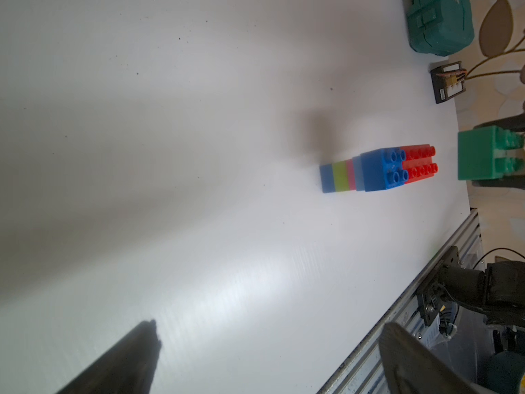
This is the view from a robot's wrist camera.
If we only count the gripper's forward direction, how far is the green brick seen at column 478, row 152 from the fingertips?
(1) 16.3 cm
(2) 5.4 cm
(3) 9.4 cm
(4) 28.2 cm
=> (3) 9.4 cm
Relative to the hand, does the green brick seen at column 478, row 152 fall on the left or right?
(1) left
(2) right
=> (2) right
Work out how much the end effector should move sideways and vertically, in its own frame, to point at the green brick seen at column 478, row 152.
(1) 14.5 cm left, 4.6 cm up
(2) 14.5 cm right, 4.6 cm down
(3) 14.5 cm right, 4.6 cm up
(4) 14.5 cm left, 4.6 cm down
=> (3) 14.5 cm right, 4.6 cm up
